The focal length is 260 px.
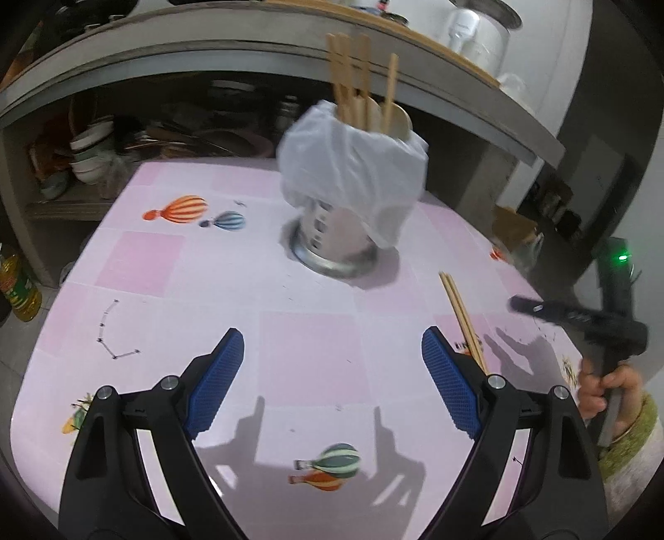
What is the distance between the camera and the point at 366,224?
0.235 m

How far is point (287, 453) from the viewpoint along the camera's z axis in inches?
5.82

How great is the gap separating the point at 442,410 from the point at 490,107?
49.7cm

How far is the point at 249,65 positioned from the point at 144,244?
305 mm

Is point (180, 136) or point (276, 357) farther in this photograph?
point (180, 136)

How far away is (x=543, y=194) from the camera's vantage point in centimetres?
314.8

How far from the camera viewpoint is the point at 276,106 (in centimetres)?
69.4

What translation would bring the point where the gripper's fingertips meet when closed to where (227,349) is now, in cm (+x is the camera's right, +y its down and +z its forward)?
(-4.3, 0.0, -3.7)

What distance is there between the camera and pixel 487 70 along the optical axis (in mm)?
397

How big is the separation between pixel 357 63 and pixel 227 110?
1.741ft

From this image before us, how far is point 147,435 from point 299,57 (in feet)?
1.541

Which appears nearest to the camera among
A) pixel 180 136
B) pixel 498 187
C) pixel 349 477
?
pixel 349 477

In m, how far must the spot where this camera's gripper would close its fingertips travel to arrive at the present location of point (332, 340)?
0.112

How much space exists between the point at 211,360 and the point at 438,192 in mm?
699

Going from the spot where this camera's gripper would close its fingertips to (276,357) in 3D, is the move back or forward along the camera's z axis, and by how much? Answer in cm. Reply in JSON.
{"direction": "forward", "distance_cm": 7.7}

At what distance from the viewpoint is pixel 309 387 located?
0.640 feet

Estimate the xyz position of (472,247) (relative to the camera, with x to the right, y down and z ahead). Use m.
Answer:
(0.269, -0.031, 0.444)

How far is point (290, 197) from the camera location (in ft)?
0.930

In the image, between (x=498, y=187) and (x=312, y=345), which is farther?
(x=498, y=187)

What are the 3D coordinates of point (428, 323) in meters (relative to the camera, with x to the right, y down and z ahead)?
(0.112, 0.070, 0.280)

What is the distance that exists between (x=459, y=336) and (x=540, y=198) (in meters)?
4.639

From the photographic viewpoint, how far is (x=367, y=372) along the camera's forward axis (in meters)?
0.219

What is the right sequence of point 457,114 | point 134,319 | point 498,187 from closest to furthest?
point 134,319
point 457,114
point 498,187

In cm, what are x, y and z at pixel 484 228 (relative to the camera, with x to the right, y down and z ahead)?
(49.6, -11.6, 73.3)

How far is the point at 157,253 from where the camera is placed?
246 millimetres

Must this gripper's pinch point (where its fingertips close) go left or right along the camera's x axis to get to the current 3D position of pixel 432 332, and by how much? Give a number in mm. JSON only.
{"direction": "right", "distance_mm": 44}

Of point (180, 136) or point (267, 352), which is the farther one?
point (180, 136)
